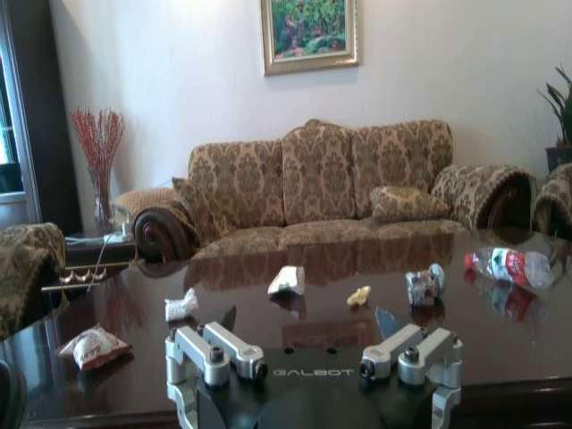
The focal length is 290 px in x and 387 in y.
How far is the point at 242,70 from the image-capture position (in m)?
2.515

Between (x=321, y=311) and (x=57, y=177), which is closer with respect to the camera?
(x=321, y=311)

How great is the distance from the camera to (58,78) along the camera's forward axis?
2509 mm

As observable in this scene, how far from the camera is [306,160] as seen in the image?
7.382 feet

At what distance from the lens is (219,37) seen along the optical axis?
2494mm

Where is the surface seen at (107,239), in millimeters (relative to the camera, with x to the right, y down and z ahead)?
(-1162, 97, 1855)

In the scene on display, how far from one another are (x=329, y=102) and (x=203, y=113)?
1105 mm

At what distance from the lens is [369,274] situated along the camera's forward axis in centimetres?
90.3

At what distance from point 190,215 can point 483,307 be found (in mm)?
1575

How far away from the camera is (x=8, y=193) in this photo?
2.263 meters

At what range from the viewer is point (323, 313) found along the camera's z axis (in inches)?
27.73

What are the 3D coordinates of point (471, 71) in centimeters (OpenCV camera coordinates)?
(151.7, -92.2, 240.6)

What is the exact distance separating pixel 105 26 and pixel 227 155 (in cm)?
144.7

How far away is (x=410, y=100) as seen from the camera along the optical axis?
245.8 centimetres

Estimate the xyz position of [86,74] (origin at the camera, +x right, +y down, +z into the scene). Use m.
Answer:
(-1.799, -0.960, 2.565)

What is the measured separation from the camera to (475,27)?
93.46 inches

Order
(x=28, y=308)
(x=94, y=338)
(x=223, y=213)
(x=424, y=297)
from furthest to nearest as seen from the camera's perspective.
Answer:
(x=223, y=213)
(x=28, y=308)
(x=424, y=297)
(x=94, y=338)

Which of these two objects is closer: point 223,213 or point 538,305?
point 538,305

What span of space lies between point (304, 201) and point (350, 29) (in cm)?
116.8

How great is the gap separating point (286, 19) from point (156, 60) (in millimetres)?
1159

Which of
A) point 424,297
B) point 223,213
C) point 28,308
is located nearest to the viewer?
point 424,297

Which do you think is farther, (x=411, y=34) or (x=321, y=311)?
(x=411, y=34)

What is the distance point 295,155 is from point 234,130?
2.119ft
